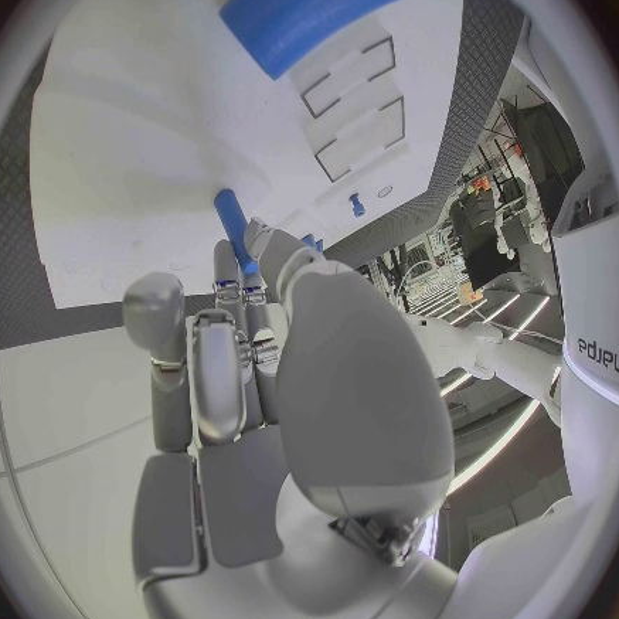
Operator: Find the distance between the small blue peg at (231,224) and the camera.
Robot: 0.124 metres.
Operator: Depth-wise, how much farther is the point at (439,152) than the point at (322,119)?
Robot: 0.085 metres.
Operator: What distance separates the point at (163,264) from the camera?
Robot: 0.165 metres.
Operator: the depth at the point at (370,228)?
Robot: 0.360 metres.
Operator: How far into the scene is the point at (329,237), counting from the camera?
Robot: 0.298 metres.
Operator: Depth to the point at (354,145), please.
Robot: 0.115 metres.
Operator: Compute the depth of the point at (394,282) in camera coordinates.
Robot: 0.788 metres.
